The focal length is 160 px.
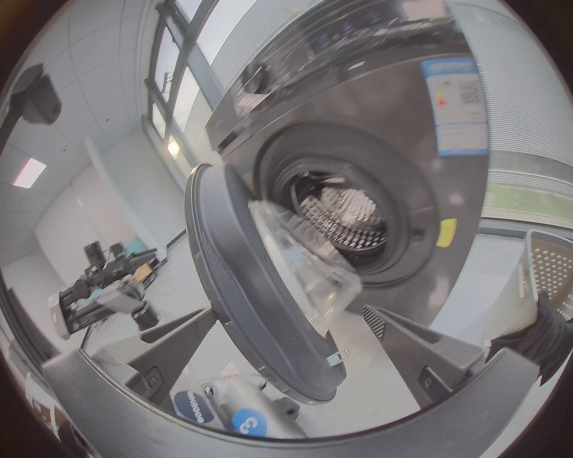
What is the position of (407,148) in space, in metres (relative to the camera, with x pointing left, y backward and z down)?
(-0.149, -0.149, -0.099)

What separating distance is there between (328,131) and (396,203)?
152mm

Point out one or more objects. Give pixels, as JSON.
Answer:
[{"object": "basket", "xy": [548, 268]}]

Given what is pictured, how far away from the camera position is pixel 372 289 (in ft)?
1.272

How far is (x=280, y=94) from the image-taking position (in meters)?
0.191

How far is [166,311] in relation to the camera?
4.078 ft

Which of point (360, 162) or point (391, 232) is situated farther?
point (391, 232)

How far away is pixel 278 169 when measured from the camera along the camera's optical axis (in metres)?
0.325

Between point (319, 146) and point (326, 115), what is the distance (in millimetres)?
54

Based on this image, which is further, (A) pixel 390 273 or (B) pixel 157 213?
(B) pixel 157 213

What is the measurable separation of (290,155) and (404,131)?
0.196m

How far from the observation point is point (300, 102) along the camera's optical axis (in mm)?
188

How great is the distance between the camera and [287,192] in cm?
40.9

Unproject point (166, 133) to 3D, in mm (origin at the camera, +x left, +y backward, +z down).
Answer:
(2214, -2112, -1752)

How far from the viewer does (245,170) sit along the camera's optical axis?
39.1 centimetres

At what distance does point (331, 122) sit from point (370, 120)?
56 millimetres

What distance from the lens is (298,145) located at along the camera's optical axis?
9.96 inches

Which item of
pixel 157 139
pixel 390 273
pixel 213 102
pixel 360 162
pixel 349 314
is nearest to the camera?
pixel 360 162
